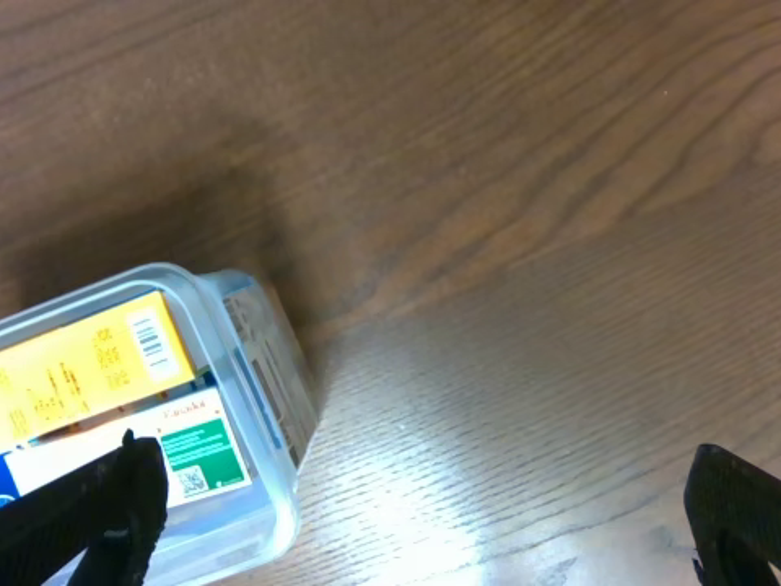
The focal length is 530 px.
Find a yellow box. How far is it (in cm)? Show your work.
Location: (109, 358)
Opposite edges: (20, 344), (53, 431)
Size in pixels = sqrt((53 - 20)^2 + (431 - 344)^2) = 93 px
True size: about 3.9 cm
Distance = focal length * true size / size in pixels = 530 * 3.9 / 93 = 22.2 cm
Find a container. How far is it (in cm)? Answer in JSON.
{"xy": [231, 529], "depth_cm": 25.7}
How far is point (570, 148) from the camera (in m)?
0.289
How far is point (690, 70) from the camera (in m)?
0.282
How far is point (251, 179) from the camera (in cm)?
29.3
